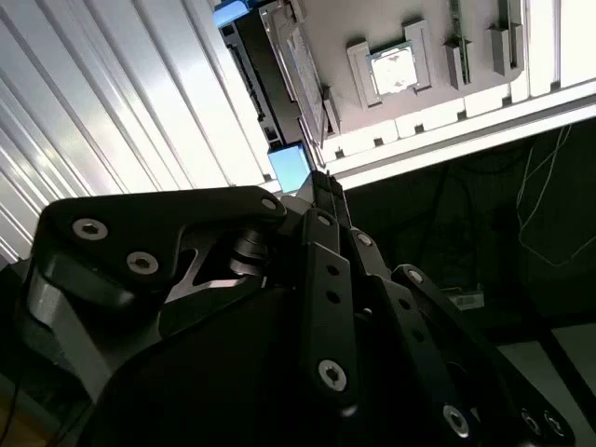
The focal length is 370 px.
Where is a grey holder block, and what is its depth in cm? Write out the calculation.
Position in the image: (504, 65)
Endpoints: (504, 28), (512, 73)
Size in pixels = sqrt((512 - 504)^2 + (73 - 28)^2) = 46 px
Physical size ≈ 3.5 cm
Depth = focal length * physical size / size in pixels = 370 * 3.5 / 46 = 28.2 cm
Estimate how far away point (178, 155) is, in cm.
38.5
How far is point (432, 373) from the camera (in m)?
0.074
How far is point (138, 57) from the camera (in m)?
0.333
